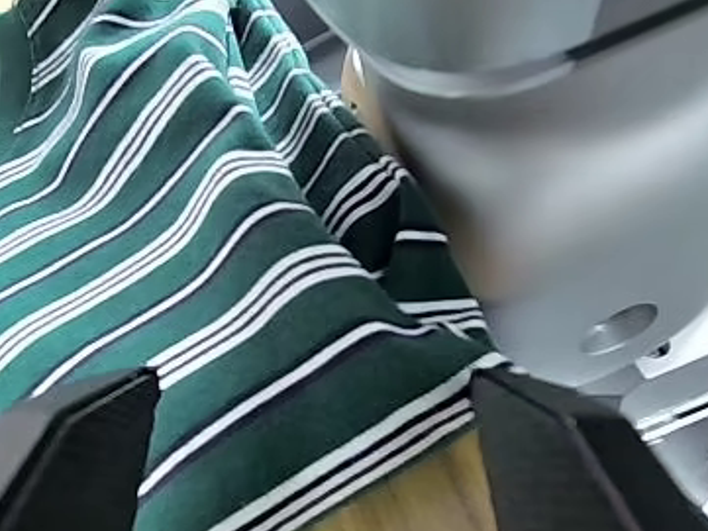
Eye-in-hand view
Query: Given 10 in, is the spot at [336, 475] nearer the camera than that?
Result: yes
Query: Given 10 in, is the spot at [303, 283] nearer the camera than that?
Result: yes
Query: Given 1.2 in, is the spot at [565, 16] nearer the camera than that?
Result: no
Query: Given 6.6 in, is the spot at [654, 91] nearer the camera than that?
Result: yes
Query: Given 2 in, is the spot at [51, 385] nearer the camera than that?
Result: no
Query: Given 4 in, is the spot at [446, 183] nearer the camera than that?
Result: no
